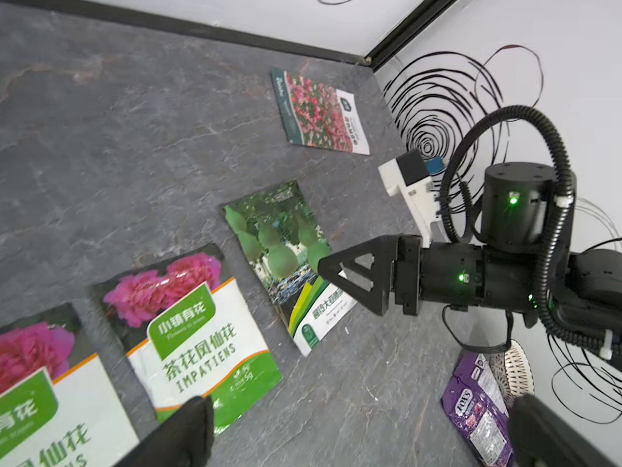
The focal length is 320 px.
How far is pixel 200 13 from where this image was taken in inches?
16.85

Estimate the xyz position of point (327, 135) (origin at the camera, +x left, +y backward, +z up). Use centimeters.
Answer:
(-2.9, -50.3, 14.4)

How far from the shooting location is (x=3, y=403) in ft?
0.766

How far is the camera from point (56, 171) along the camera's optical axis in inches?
11.36

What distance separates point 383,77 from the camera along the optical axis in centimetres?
70.5

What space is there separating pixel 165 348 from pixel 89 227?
0.361ft

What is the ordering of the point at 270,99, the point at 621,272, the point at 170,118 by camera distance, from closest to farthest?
1. the point at 621,272
2. the point at 170,118
3. the point at 270,99

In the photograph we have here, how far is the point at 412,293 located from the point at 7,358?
0.284 m

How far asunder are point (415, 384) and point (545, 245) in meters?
0.306

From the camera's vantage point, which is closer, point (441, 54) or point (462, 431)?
point (462, 431)

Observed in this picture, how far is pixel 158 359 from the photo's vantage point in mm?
286

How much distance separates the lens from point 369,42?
2.106ft

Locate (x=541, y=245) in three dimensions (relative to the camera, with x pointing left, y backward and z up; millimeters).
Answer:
(-185, -234, -9)

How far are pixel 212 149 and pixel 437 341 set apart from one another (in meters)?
0.439

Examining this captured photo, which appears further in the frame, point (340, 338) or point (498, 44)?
point (498, 44)

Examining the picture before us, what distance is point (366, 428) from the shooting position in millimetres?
391

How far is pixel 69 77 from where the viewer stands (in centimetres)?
31.5

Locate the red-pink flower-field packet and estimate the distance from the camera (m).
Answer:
[324, 113], 0.515 m

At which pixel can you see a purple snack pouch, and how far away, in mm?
[475, 409], 494 mm
